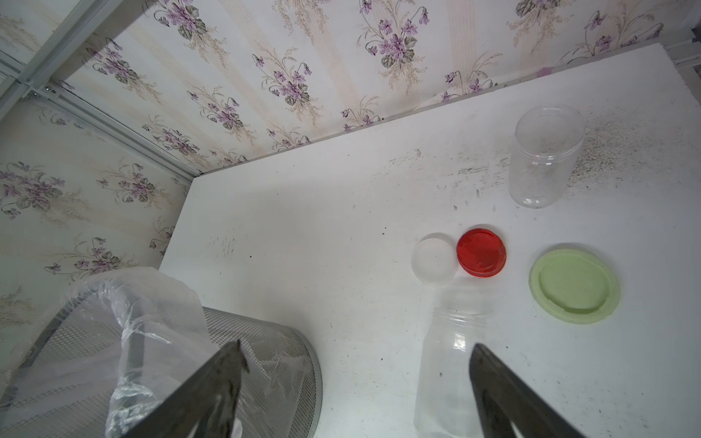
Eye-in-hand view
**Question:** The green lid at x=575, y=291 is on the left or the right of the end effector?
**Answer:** Right

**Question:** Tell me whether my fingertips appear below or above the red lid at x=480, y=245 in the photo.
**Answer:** Below

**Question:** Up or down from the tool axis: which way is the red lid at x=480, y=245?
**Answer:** Down

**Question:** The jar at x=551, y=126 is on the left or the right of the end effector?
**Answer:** Right

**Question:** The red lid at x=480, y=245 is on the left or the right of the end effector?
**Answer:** Right

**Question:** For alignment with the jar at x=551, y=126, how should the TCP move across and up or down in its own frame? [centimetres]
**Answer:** 21.3 cm to the right / 5.1 cm up

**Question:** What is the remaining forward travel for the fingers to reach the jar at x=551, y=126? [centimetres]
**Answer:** 21.8 cm

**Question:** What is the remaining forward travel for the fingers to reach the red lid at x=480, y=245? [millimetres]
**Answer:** 233 mm

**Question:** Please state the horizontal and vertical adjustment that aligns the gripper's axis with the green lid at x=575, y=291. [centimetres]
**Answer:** 26.0 cm to the right / 11.3 cm down

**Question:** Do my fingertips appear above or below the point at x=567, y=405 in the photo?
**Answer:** Above

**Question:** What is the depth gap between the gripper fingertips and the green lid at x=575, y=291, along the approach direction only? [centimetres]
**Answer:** 16.2 cm

